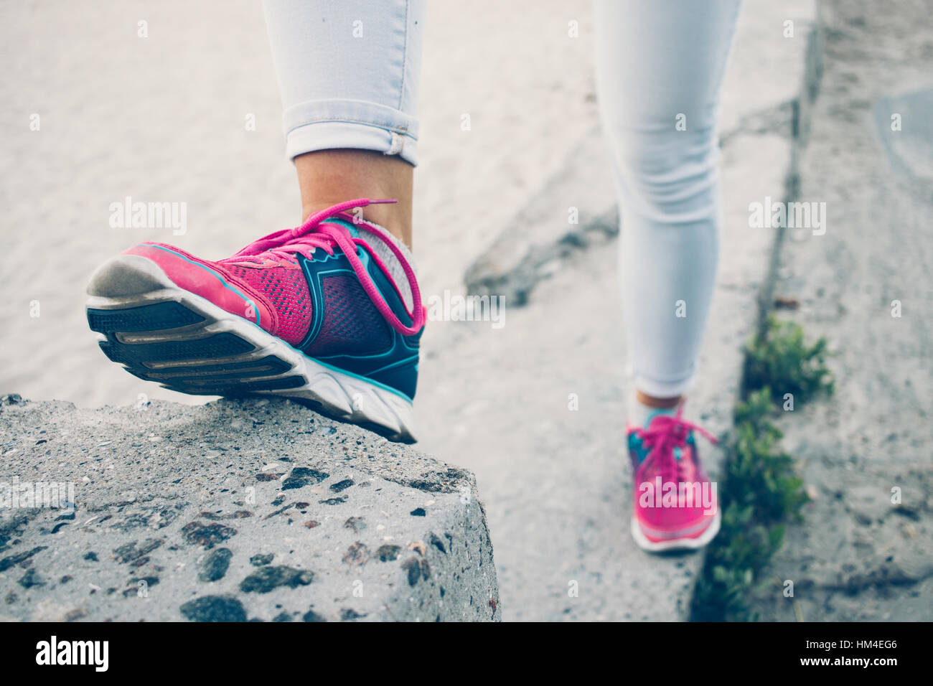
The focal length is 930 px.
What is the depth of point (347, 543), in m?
0.57
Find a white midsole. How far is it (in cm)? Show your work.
Location: (675, 542)
Endpoints: (635, 542), (718, 532)
Apparent span = sqrt((718 - 635)^2 + (542 - 532)^2) = 84 px
True span: about 8.3 cm
Depth = focal length * true span / apparent span = 930 * 8.3 / 84 = 91.9 cm
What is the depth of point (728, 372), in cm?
115.5
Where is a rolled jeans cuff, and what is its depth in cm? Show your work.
Location: (350, 128)
Endpoints: (283, 123), (417, 133)
Apparent span = sqrt((417 - 283)^2 + (133 - 123)^2) = 134 px
True span: about 9.1 cm
Depth = focal length * true span / apparent span = 930 * 9.1 / 134 = 63.2 cm
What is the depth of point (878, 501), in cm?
99.7
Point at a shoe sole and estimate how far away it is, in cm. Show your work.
Location: (223, 350)
Endpoints: (89, 294), (413, 431)
Apparent span = sqrt((413 - 89)^2 + (431 - 294)^2) = 352 px
True span: about 23.1 cm
Depth = focal length * true span / apparent span = 930 * 23.1 / 352 = 61.0 cm
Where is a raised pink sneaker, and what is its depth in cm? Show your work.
Location: (274, 318)
Endpoints: (87, 304), (420, 329)
Apparent span = sqrt((420 - 87)^2 + (329 - 304)^2) = 334 px
True span: about 23.5 cm
Depth = focal length * true span / apparent span = 930 * 23.5 / 334 = 65.4 cm
